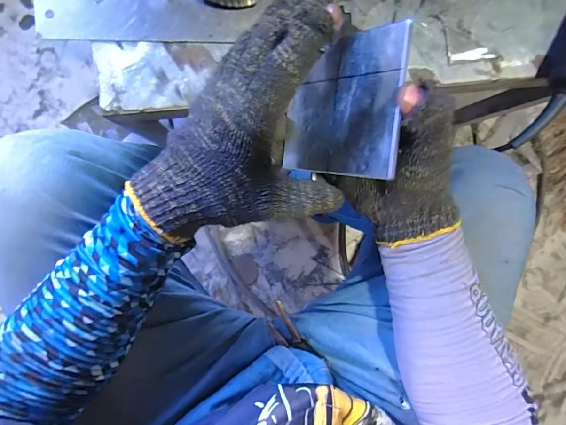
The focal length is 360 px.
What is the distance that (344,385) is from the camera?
369 millimetres

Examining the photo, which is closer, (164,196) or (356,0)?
(164,196)

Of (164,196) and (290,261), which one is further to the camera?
(290,261)

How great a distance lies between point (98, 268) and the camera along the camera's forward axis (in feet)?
0.845

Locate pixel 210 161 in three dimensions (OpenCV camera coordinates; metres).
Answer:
(-0.049, -0.034, 0.243)

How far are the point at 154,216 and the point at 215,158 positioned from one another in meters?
0.060

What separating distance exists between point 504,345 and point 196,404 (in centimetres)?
28.3

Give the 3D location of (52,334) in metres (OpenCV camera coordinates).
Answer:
(-0.164, 0.087, 0.256)

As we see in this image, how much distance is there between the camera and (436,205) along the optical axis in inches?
11.05

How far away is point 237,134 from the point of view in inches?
9.17

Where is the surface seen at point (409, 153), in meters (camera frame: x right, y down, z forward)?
(0.089, -0.042, 0.251)

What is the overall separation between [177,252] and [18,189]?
5.55 inches

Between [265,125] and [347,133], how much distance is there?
69mm

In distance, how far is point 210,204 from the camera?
0.251m

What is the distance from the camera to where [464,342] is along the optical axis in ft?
0.973

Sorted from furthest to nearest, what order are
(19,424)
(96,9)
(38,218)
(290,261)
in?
1. (290,261)
2. (96,9)
3. (38,218)
4. (19,424)

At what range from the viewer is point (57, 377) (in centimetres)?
25.6

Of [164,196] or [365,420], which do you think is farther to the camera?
[365,420]

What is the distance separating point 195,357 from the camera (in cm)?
35.7

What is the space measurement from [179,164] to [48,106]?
771mm

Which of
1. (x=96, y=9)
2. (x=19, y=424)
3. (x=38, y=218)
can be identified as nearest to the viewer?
(x=19, y=424)

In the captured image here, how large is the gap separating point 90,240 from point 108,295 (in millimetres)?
43

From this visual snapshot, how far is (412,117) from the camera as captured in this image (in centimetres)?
22.8
